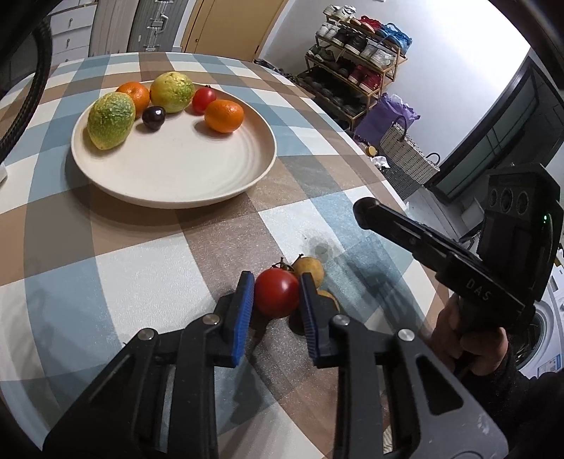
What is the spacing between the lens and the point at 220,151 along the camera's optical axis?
24.7 centimetres

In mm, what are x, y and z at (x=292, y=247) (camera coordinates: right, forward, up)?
(17, 217, -24)

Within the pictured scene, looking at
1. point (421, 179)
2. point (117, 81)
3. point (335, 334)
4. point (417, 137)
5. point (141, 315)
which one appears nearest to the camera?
point (335, 334)

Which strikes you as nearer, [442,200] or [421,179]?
[421,179]

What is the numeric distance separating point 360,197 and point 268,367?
288 mm

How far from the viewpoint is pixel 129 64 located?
11.87 inches

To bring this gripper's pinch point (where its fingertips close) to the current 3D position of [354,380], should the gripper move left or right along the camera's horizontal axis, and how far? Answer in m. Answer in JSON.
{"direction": "right", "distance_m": 0.023}

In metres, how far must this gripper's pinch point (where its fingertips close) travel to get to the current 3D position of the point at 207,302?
0.060

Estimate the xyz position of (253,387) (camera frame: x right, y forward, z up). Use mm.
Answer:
(-16, 126, -120)

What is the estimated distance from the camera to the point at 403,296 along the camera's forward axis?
0.822 ft

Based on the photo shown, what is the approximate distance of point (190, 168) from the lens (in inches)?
8.34

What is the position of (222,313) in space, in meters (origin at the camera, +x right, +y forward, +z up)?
(-0.023, 0.086, -0.039)

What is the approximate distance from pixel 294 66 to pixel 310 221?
2.997 metres

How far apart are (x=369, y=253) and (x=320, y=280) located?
124mm

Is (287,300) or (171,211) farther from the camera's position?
(171,211)

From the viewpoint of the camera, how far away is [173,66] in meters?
0.359

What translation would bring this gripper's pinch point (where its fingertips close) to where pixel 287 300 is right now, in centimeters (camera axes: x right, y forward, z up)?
(0.8, 0.4, -1.5)

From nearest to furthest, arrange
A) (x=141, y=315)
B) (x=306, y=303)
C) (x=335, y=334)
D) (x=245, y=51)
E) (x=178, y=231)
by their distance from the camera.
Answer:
(x=335, y=334) → (x=306, y=303) → (x=141, y=315) → (x=178, y=231) → (x=245, y=51)

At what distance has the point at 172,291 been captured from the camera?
0.142 m

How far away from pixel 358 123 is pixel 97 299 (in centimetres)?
210.3

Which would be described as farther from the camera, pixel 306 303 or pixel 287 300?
pixel 287 300

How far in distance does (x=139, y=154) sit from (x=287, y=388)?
0.261 metres

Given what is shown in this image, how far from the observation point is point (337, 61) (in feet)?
5.336

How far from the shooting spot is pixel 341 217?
0.281 meters

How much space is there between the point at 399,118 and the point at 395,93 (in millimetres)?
711

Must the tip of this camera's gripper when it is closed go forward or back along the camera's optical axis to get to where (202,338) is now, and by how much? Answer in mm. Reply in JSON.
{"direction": "back", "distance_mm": 62}

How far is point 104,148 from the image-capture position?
0.522 ft
